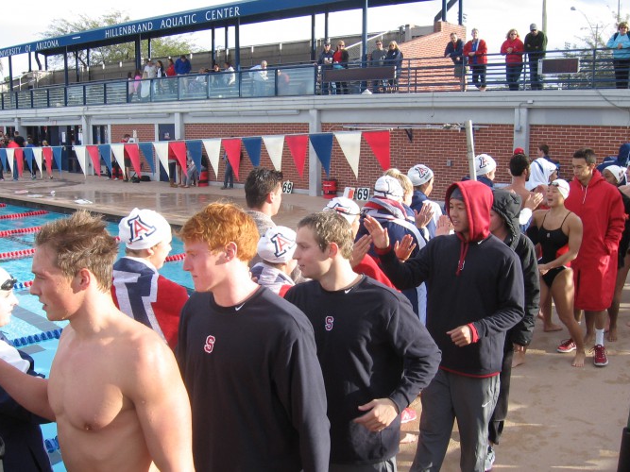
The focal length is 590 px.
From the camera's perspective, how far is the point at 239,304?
2.09m

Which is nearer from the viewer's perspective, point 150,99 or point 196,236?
point 196,236

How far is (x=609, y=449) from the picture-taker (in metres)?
3.89

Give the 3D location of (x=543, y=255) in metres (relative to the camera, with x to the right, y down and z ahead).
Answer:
(2.05, 0.17, 5.34)

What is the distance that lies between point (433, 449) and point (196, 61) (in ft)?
98.0

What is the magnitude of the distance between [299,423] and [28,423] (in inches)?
41.1

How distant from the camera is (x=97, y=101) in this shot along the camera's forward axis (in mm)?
25495

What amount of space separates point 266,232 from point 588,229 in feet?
10.9

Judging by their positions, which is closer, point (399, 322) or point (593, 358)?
point (399, 322)

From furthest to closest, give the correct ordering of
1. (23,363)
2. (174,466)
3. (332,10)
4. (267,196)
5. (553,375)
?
(332,10), (553,375), (267,196), (23,363), (174,466)

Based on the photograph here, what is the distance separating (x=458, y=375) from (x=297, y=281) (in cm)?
117

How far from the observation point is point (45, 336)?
7.08 meters

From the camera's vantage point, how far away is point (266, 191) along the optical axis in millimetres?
4072

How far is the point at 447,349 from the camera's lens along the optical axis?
10.7ft

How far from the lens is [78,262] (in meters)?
1.88

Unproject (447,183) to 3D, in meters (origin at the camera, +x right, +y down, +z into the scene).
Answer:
(3.43, -1.36, 15.45)

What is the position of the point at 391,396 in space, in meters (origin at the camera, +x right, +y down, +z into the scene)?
(0.32, 0.66, 2.45)

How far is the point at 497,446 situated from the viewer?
3.98 metres

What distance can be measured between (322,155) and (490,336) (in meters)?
6.63

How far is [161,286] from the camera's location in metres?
3.09

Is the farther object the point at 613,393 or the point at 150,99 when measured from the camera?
the point at 150,99

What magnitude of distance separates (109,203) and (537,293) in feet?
45.5

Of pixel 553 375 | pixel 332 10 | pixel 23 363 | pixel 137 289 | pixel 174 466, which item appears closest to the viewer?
pixel 174 466
